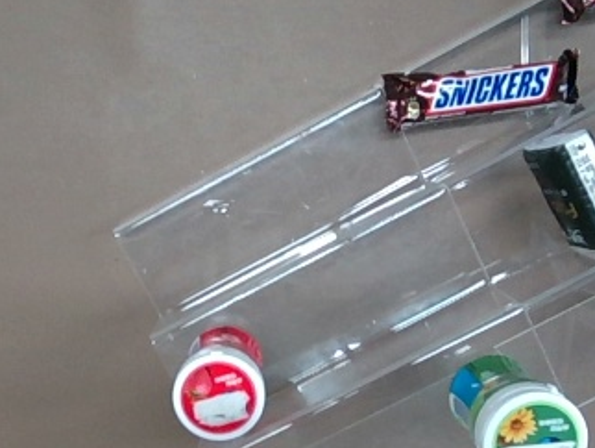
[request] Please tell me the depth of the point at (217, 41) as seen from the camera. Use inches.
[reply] Approximately 22.4 in.
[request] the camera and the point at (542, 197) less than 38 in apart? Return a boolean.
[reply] true
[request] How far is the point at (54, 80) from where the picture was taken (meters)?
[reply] It's about 0.567 m away.
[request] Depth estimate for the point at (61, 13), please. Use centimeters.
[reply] It's roughly 56.4 cm from the lens.
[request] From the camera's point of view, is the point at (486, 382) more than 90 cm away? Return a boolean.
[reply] false
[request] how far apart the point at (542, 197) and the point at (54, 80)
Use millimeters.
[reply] Looks like 385 mm.
